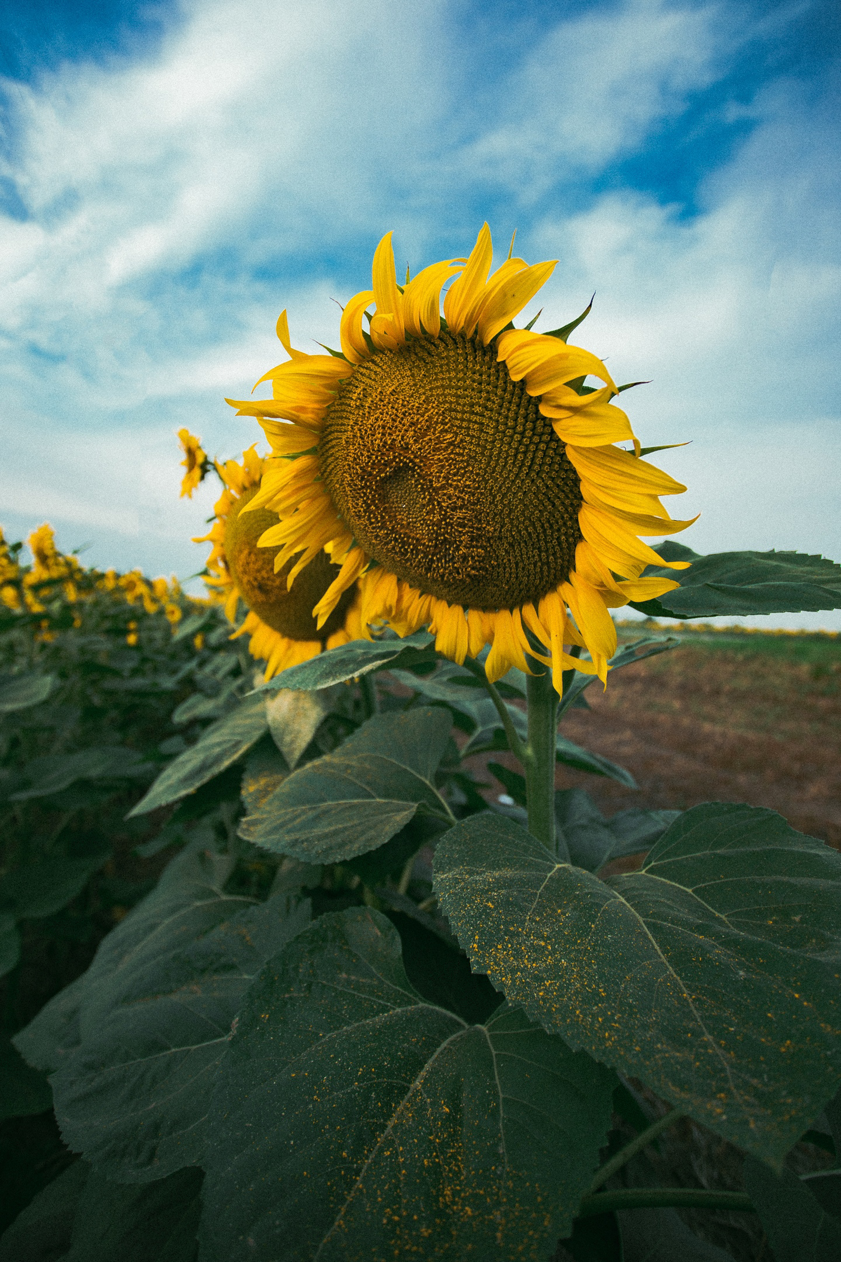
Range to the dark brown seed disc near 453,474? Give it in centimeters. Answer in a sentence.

The dark brown seed disc near 453,474 appears at a camera distance of 43.5 centimetres.

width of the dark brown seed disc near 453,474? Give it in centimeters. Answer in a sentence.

From the image, the width of the dark brown seed disc near 453,474 is estimated at 16.7 centimetres.

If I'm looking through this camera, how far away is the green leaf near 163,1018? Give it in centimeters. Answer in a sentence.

The depth of the green leaf near 163,1018 is 48.0 centimetres.

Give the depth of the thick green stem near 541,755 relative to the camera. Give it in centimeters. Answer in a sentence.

The thick green stem near 541,755 appears at a camera distance of 47.5 centimetres.

